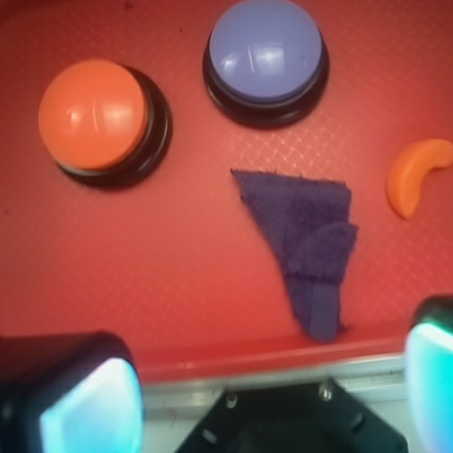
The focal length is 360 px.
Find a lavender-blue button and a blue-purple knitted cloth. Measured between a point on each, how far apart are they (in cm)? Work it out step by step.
Lavender-blue button: at (265, 51), depth ~ 22.7 cm
Blue-purple knitted cloth: at (307, 235), depth ~ 23.8 cm
Difference in the image plane ~ 12.0 cm
Depth difference = 23.8 - 22.7 = 1.1 cm
Distance = sqrt(difference in the image plane**2 + depth difference**2) = sqrt(12.0**2 + 1.1**2) = 12.1 cm
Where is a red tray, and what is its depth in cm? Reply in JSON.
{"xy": [165, 286], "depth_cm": 25.4}
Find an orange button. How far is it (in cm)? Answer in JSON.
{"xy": [94, 114], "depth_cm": 22.0}
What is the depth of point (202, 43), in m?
0.27
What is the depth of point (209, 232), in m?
0.26
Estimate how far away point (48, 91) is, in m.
0.23
